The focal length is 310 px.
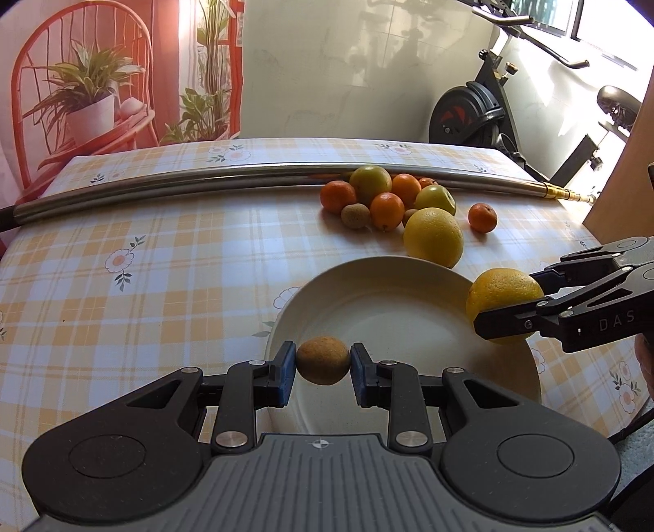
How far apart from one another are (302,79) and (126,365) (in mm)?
1389

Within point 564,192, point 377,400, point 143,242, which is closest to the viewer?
point 377,400

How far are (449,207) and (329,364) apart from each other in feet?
0.80

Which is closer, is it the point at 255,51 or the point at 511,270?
the point at 511,270

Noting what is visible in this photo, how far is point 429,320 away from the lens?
0.23m

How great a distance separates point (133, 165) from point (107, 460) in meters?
0.45

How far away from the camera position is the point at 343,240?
296 mm

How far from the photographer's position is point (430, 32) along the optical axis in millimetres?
1092

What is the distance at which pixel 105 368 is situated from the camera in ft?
0.57

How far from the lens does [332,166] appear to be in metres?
0.34

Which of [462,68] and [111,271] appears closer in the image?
[111,271]

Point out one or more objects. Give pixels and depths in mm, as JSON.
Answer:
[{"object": "cream plate", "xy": [388, 287], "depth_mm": 246}, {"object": "exercise bike", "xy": [491, 111], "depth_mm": 965}, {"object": "yellow citrus fruit", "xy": [503, 299], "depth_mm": 173}, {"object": "metal pole", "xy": [164, 186], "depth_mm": 303}, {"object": "brown kiwi", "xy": [323, 360], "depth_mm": 137}]

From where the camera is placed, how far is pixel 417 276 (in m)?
0.25

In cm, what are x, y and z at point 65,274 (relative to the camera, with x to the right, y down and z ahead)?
(-25.2, -0.2, 22.2)

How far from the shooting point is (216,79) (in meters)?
0.85

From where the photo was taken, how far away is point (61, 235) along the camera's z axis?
0.26 metres

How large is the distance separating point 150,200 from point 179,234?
8.2cm

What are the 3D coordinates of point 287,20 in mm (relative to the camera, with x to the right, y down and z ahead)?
(-144, -1087, 955)
